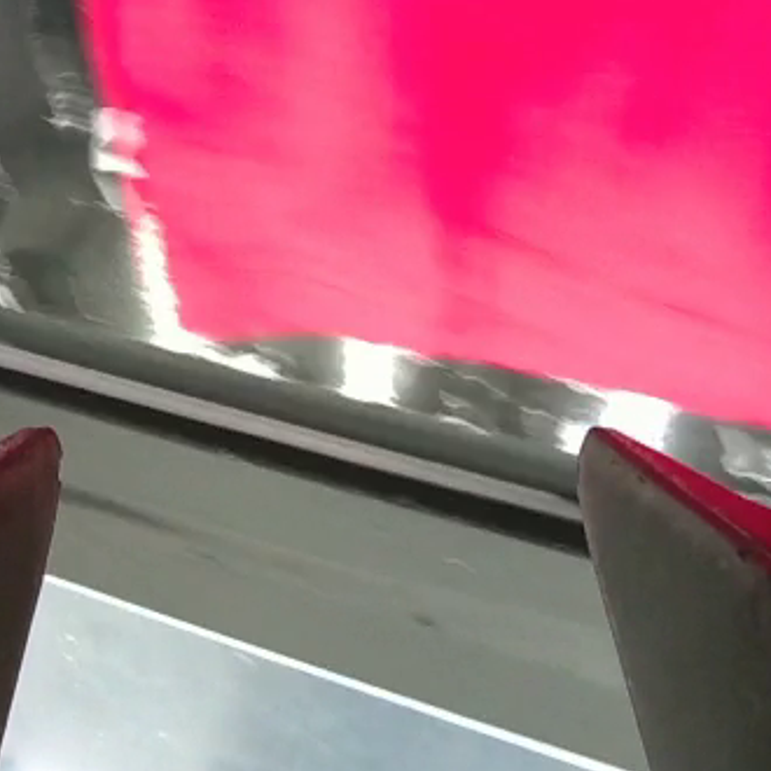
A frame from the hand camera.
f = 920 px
### How far is the pink cloth at <627, 75> displaced sideways from the gripper fingers?
A) left by 5.9 centimetres
B) right by 5.9 centimetres
B)

### Depth estimate for the pink cloth at <627, 75>, please.
A) 17.4 centimetres
B) 29.1 centimetres
A)

